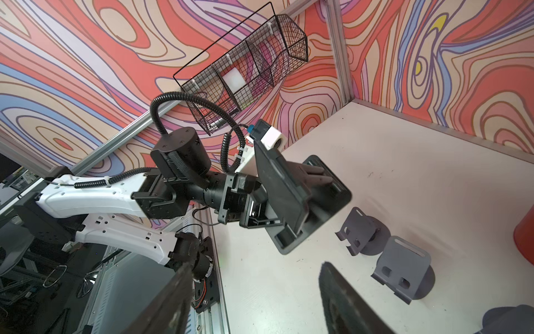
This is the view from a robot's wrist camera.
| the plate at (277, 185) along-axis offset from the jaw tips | 8 centimeters |
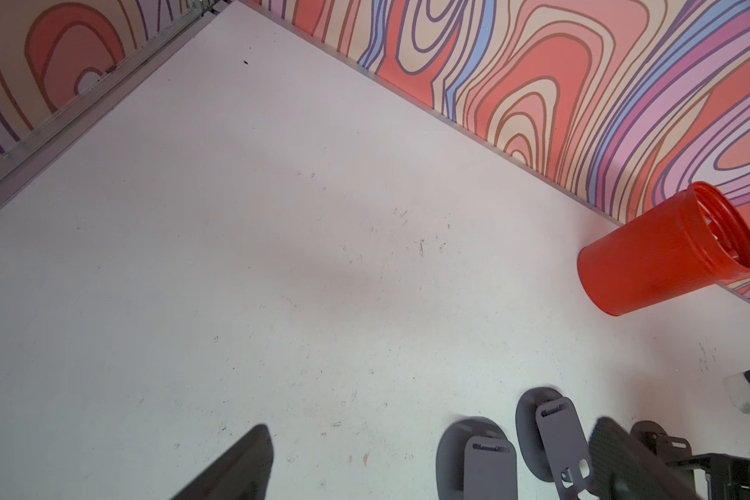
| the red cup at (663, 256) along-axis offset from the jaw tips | 26 centimeters |
